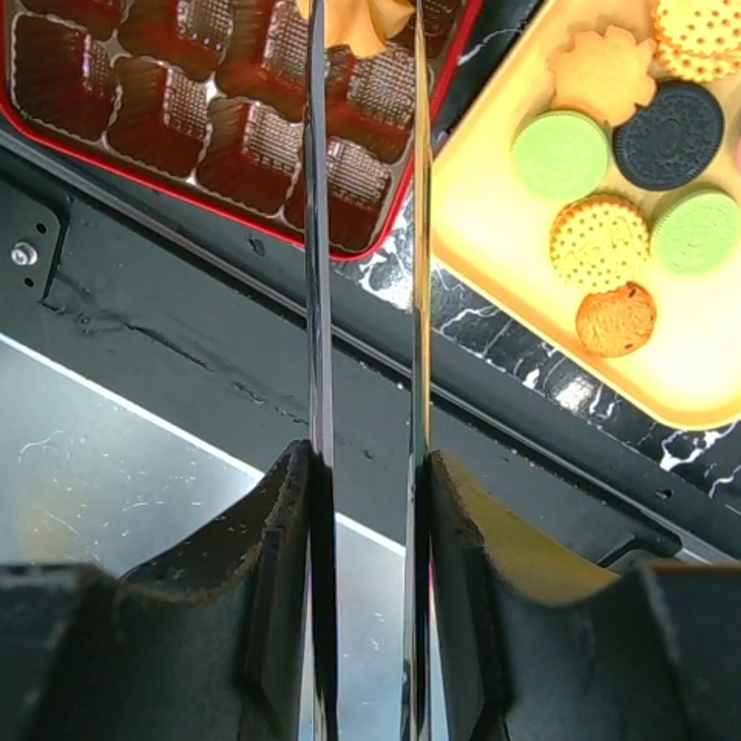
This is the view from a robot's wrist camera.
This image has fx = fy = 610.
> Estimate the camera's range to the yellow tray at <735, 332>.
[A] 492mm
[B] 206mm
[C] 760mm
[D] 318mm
[D]
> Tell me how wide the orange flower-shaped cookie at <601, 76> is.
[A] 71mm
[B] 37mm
[B]
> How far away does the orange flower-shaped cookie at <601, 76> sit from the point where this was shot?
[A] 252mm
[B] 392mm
[A]
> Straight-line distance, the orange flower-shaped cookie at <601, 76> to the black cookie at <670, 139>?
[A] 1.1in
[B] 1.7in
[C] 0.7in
[B]
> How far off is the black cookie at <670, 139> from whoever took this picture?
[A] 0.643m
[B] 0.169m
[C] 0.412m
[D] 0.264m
[D]
